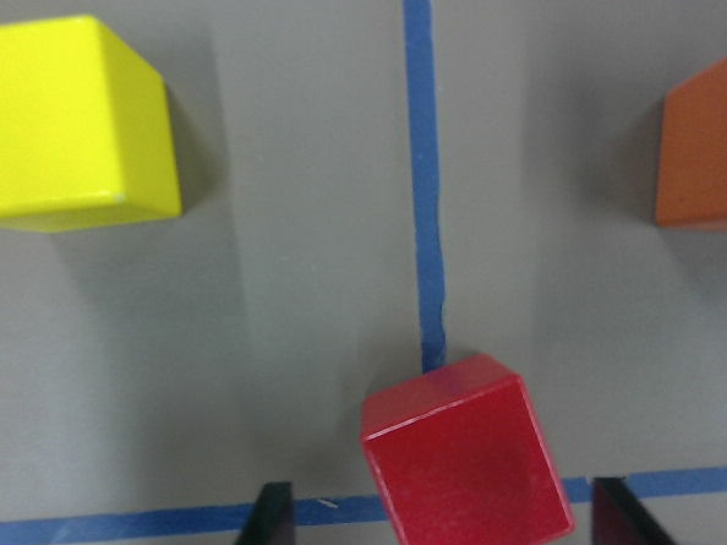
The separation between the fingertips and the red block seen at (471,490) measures 1 centimeter.
